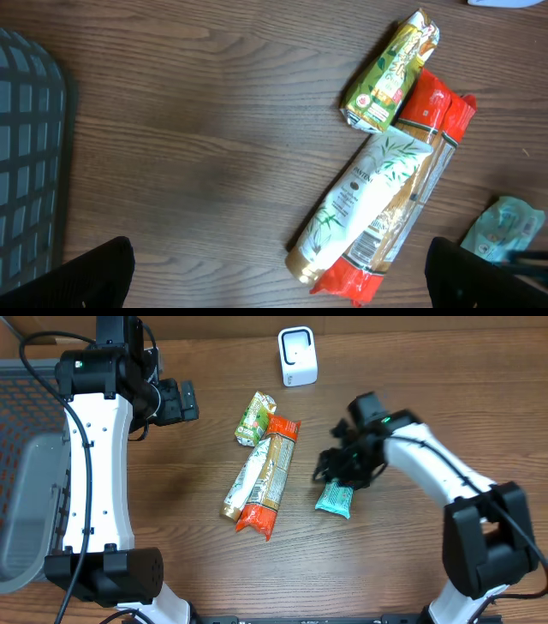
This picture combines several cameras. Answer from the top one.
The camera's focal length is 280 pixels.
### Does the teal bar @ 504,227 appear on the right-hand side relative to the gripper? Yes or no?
Yes.

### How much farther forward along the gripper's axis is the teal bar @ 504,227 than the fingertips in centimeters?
21.5 cm.

